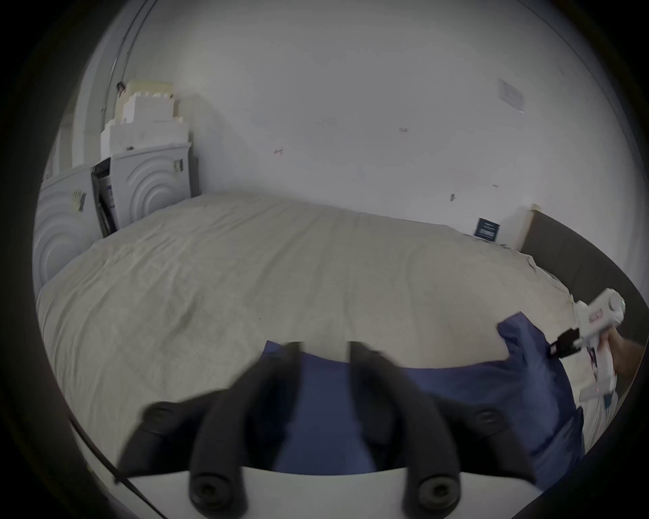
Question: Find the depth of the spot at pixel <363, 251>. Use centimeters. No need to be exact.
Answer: 52 cm

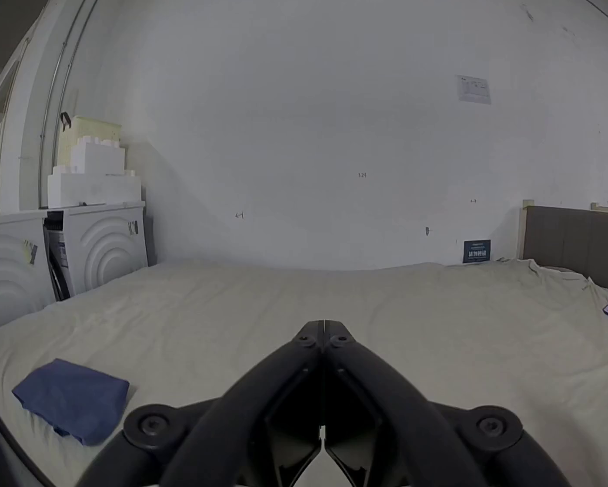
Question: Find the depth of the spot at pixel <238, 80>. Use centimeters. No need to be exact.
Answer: 115 cm

